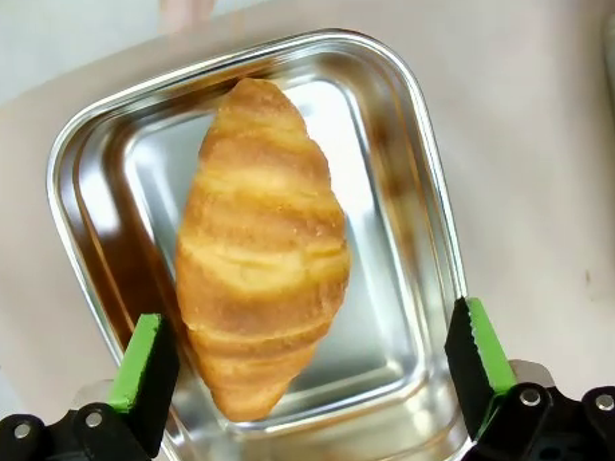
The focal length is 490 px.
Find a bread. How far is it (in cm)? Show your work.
Location: (261, 264)
Opposite edges: (178, 231), (349, 276)
Apparent size = √((349 − 178)² + (276 − 231)²) = 177 px
Physical size ≈ 6.5 cm
Depth = focal length × physical size / apparent size = 490 × 6.5 / 177 = 18.0 cm
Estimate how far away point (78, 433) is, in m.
0.088
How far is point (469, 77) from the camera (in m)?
0.197
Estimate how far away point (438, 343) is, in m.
0.213
